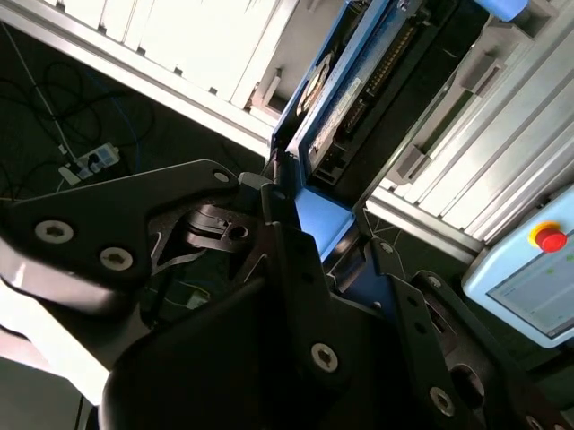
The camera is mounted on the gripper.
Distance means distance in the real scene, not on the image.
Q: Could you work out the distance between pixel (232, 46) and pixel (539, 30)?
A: About 11.0 inches.
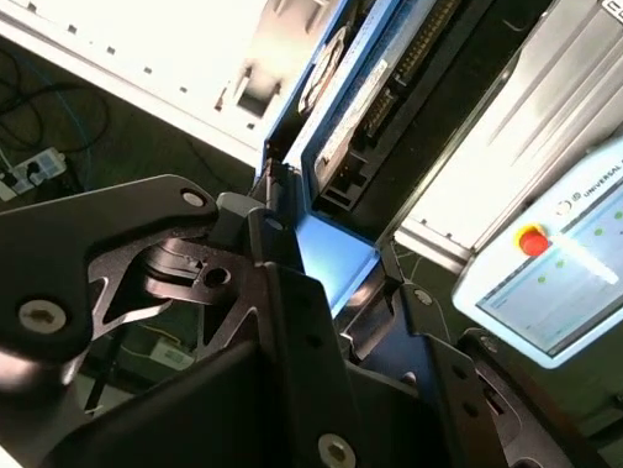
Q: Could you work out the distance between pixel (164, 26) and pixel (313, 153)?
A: About 15.7 inches.
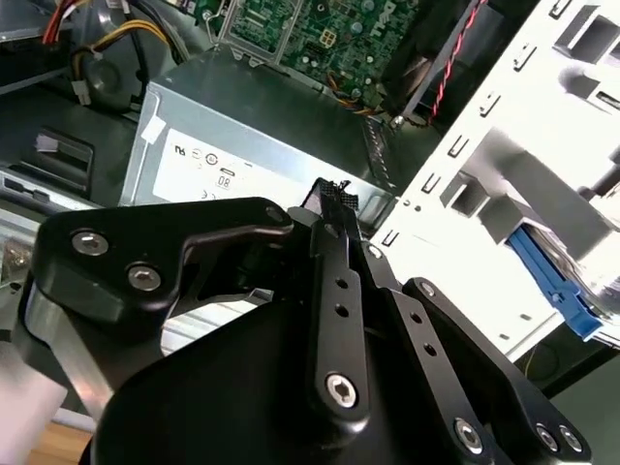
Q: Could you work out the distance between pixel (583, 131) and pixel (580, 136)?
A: About 0.2 inches.
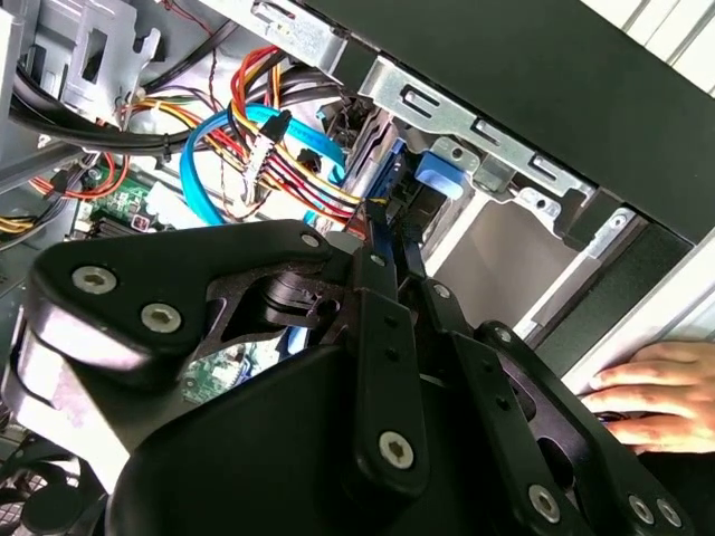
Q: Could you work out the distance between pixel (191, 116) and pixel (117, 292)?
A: About 7.5 inches.
